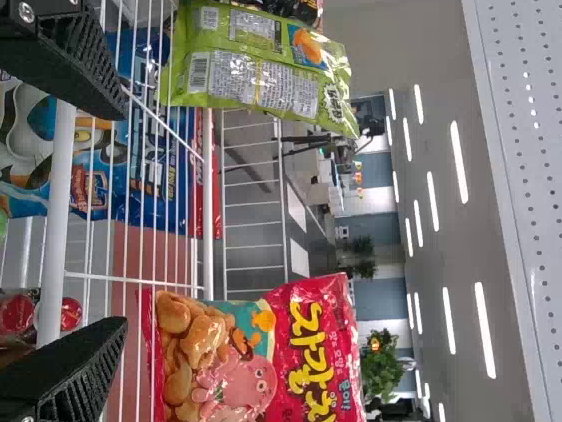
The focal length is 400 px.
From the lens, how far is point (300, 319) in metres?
0.410

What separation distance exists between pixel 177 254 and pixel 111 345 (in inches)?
13.22

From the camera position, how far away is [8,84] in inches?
18.43

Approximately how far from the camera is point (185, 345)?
348mm

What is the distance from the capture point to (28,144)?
0.450 m

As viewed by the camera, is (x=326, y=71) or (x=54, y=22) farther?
(x=326, y=71)

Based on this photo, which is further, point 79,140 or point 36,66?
point 79,140

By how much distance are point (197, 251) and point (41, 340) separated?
275 millimetres

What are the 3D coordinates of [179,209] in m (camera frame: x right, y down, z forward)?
(-0.125, -0.002, 0.488)

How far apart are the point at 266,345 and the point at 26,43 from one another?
328 mm

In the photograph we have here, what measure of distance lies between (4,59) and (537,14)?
1.821 feet

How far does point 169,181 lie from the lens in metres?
0.483

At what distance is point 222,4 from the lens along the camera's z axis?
1.588 feet

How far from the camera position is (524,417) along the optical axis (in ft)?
1.331

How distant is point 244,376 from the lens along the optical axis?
14.21 inches

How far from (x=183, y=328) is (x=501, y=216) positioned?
355 millimetres

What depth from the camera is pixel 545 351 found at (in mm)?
397

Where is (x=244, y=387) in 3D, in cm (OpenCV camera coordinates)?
(-3.4, 16.3, 35.9)

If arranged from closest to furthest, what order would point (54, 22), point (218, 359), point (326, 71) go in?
1. point (54, 22)
2. point (218, 359)
3. point (326, 71)

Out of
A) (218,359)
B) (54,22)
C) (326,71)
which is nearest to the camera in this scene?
(54,22)

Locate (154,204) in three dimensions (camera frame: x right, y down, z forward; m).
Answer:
(-0.148, -0.008, 0.463)

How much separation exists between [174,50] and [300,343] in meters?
0.359

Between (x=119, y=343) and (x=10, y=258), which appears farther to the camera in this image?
(x=10, y=258)
